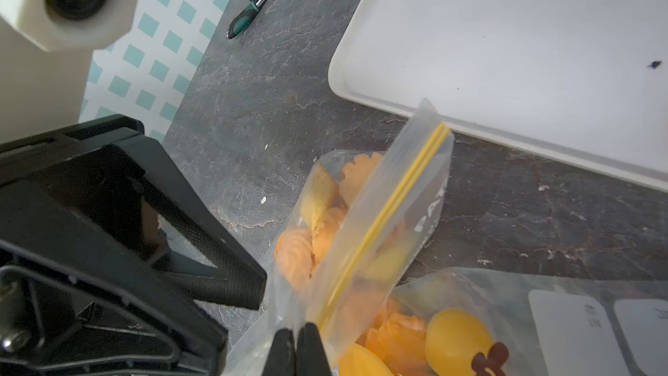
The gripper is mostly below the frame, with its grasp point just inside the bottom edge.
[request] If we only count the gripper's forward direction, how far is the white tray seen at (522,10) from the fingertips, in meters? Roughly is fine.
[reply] Approx. 0.16 meters.
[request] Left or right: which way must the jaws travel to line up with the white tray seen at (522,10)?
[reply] Right, that's it.
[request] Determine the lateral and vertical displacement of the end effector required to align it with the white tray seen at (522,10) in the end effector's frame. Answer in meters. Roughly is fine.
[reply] Shift 0.15 meters to the right and 0.09 meters up.
